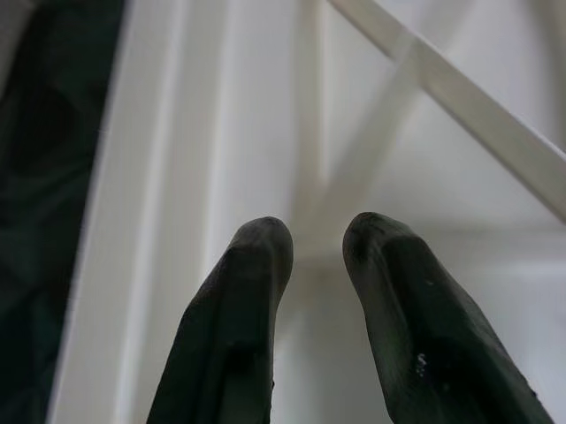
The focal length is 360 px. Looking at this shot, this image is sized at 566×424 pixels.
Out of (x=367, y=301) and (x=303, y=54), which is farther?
(x=303, y=54)

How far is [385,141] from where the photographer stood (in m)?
0.131

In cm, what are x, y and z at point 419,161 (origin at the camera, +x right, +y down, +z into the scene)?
(4.6, -1.7, 12.5)

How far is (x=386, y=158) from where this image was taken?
0.130m

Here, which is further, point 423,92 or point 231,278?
point 423,92

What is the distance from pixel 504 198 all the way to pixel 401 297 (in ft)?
0.224

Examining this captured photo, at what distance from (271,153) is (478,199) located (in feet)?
0.264

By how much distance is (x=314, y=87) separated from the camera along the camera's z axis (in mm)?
154

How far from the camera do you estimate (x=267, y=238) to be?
0.267 ft

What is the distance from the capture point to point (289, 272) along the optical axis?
96mm

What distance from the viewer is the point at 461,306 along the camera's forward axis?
61 mm

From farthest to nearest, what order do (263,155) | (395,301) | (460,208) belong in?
(263,155), (460,208), (395,301)

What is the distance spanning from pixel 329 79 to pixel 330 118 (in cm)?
2.0

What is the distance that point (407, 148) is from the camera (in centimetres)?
12.8

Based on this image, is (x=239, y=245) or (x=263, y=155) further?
(x=263, y=155)

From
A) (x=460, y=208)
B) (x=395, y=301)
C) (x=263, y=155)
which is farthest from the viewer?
(x=263, y=155)

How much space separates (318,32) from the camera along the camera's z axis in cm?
16.2

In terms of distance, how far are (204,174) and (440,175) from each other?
0.098 meters

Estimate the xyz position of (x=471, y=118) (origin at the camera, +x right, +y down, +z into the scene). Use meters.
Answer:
(0.062, -0.031, 0.120)

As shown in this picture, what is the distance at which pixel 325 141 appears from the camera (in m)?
0.141

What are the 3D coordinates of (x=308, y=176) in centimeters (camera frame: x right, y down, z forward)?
(0.8, -1.4, 14.0)

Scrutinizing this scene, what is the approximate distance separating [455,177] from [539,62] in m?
0.044

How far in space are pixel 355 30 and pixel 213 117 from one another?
75 millimetres
